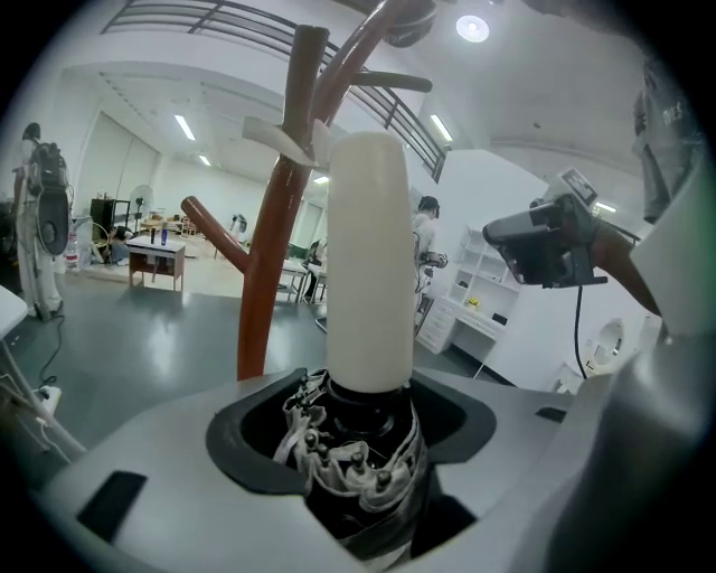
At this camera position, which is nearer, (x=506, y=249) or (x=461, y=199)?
(x=506, y=249)

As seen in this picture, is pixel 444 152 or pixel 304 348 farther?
pixel 444 152

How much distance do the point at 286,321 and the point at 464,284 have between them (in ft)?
8.19

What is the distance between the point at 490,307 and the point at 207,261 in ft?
17.31

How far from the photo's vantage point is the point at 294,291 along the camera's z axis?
7.645 ft

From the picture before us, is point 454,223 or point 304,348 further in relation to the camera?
point 454,223

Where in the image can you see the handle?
(368, 256)

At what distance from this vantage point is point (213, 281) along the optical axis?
229.6 cm

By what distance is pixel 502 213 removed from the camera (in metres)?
1.93

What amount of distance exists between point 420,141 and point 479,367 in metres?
4.00

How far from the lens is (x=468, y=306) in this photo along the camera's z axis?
2.20 meters

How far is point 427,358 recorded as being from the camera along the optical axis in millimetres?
1937

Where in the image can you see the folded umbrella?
[359, 470]

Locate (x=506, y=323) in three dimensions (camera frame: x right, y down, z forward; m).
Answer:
(2.066, 0.509, 1.787)

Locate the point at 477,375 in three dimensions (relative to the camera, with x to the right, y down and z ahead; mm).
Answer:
(1677, 1208, 1822)

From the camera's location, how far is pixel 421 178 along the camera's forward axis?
2.59 meters

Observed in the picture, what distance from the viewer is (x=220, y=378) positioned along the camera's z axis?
0.82m

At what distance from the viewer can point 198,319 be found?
3.847 feet

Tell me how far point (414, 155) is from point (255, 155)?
362.1cm
